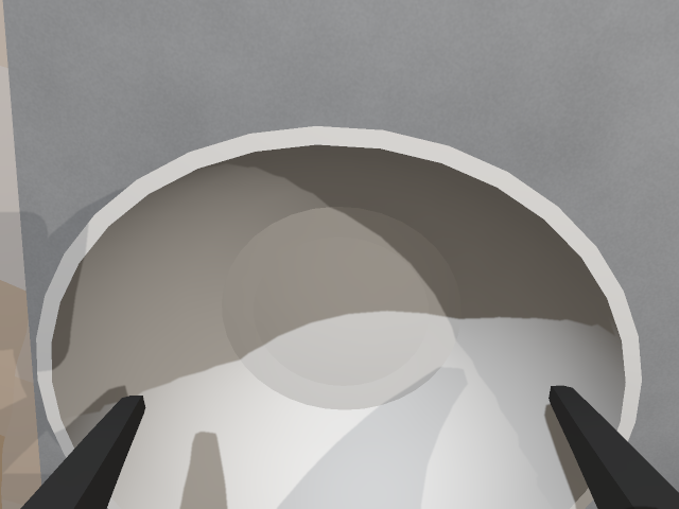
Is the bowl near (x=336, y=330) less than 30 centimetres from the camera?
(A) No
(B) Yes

B

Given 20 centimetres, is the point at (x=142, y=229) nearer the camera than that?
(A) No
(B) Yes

B

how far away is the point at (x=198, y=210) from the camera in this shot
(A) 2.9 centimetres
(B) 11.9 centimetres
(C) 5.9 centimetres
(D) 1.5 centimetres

B

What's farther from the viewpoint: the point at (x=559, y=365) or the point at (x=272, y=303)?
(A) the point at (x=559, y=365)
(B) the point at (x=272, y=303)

B

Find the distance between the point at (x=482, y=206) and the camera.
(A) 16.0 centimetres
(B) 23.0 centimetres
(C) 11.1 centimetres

C

